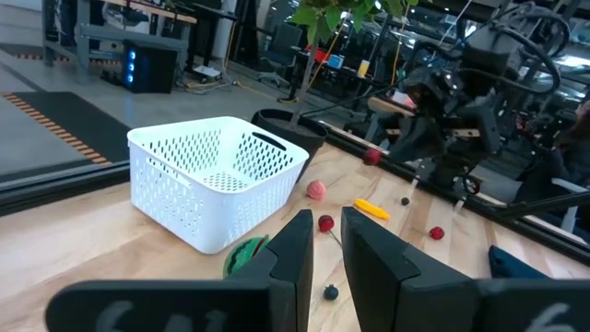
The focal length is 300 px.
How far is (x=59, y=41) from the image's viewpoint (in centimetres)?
308.6

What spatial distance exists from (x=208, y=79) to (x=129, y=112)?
183.2 cm

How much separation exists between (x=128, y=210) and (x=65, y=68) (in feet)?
11.950

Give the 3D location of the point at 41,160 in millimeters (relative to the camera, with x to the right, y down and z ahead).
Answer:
(-1428, -44, 1639)

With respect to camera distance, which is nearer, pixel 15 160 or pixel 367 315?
pixel 367 315

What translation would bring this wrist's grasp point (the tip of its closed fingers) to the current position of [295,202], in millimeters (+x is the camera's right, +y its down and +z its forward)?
(-14, 33, 359)

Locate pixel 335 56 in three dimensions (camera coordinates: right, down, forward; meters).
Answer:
(0.499, -1.515, 4.026)

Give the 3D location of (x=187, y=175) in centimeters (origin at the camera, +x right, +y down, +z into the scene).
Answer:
(-10.3, 0.6, 27.7)

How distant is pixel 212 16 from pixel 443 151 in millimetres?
4278

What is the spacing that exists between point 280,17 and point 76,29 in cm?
286.1

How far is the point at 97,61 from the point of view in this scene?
10.519 ft

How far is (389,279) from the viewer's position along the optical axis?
0.206ft

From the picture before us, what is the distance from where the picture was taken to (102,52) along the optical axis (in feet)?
10.029

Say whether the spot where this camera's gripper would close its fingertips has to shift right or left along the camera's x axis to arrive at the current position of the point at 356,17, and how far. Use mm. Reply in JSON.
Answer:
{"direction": "right", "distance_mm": 63}

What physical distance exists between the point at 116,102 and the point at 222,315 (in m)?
3.160

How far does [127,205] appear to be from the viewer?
1.119ft

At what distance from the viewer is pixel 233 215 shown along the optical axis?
0.981ft

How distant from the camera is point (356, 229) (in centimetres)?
8.6

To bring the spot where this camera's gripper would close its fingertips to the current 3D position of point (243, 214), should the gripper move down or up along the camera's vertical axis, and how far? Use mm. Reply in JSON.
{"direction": "down", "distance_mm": 30}

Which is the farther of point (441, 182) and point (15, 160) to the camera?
point (15, 160)

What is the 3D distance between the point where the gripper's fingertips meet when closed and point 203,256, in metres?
0.238

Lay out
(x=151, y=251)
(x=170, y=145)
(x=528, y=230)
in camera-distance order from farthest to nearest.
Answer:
1. (x=528, y=230)
2. (x=170, y=145)
3. (x=151, y=251)

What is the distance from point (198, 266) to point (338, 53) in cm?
415.1

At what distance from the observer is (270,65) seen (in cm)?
509.9

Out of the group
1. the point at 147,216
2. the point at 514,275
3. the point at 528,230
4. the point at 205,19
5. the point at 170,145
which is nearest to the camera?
the point at 147,216

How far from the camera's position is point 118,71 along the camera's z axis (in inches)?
123.83

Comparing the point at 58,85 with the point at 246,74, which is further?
the point at 246,74
